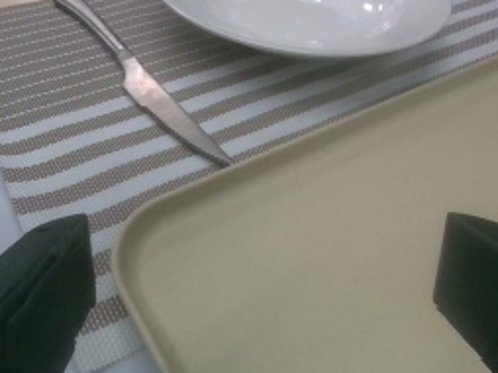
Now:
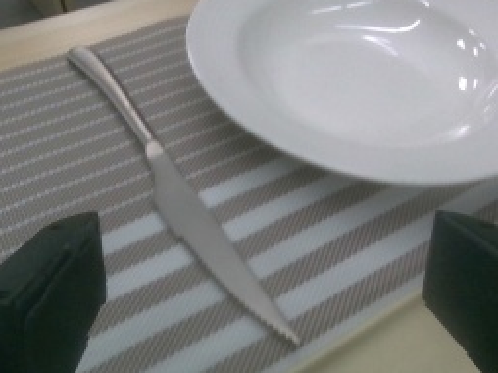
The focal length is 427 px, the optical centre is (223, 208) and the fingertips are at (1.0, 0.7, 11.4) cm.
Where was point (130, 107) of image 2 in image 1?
[106, 31]
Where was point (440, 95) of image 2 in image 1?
[352, 19]
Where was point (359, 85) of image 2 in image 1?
[287, 17]
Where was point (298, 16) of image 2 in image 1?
out of view
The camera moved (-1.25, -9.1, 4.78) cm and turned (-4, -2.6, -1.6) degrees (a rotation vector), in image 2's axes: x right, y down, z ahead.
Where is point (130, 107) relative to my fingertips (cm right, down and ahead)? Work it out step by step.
Same point in image 1: (106, 31)
Lens distortion: small
Corrected for the turn = (106, 31) rotated by (4, 2.6, 1.6) degrees = (129, -6)
Parallax in y = -6 - 107 = -113 px
Pixels from centre = -6 - 208 = -214 px
Depth = (focal length * move down - pixels from centre * move ahead) / parallax = (427 * (-9.1) - (-214) * 4.78) / (-113) = (-3885.7 - (-1022.92)) / (-113) = -2862.78 / (-113) = 25.3 cm
Right of the camera = (x - centre x) * depth / focal length = (130 - 223) * 25.3 / 427 = -5.5 cm
Down from the camera = (y - centre y) * depth / focal length = (107 - 208) * 25.3 / 427 = -6.0 cm
Offset = (right, down, depth) - fingertips = (-5.5, -6.0, 25.3) - (1.0, 0.7, 11.4) = (-6.5, -6.7, 13.9) cm
If I closed now, would that point be between the fingertips? no
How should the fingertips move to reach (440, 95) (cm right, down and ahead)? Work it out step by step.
Same point in image 1: (352, 19)
Lens distortion: small
Corrected for the turn = (352, 19) rotated by (4, 2.6, 1.6) degrees = (384, -17)
Parallax in y = -17 - 95 = -112 px
Pixels from centre = -17 - 208 = -225 px
Depth = (focal length * move down - pixels from centre * move ahead) / parallax = (427 * (-9.1) - (-225) * 4.78) / (-112) = (-3885.7 - (-1075.5)) / (-112) = -2810.2 / (-112) = 25.1 cm
Right of the camera = (x - centre x) * depth / focal length = (440 - 223) * 25.1 / 427 = 12.8 cm
Down from the camera = (y - centre y) * depth / focal length = (95 - 208) * 25.1 / 427 = -6.6 cm
Offset = (right, down, depth) - fingertips = (12.8, -6.6, 25.1) - (1.0, 0.7, 11.4) = (11.8, -7.3, 13.7) cm
If I closed now, would that point be between the fingertips? no
